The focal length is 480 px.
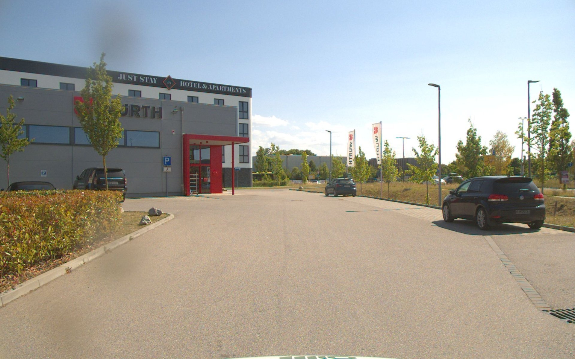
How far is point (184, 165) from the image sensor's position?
35.9 metres

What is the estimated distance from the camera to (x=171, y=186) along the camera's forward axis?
116ft

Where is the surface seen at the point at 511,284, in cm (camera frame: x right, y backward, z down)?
(315, -693, 147)

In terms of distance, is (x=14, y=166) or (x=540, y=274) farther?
(x=14, y=166)

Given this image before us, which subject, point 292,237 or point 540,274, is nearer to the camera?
point 540,274

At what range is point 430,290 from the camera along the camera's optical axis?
6.52 metres

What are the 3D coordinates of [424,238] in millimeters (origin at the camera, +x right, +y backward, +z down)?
(3167, -11592, 1426)

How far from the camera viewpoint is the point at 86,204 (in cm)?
918

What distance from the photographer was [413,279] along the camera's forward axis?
23.7ft

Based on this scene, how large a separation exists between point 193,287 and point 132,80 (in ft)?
202

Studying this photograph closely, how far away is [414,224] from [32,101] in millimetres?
25846

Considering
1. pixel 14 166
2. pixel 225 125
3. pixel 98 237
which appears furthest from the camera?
pixel 225 125

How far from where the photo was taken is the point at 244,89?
7326cm

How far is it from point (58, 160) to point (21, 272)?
2685 cm

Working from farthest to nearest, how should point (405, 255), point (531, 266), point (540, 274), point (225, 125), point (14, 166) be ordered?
point (225, 125), point (14, 166), point (405, 255), point (531, 266), point (540, 274)

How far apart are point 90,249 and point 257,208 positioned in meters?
13.5

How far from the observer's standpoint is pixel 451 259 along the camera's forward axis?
8924 millimetres

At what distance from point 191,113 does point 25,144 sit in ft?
41.2

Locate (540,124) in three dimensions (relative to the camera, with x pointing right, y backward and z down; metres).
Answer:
(11.60, -22.58, -2.32)

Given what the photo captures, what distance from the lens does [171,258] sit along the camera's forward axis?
9066 mm

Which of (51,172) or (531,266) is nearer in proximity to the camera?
(531,266)

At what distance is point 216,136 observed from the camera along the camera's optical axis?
121 ft

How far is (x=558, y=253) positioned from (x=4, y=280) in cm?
937
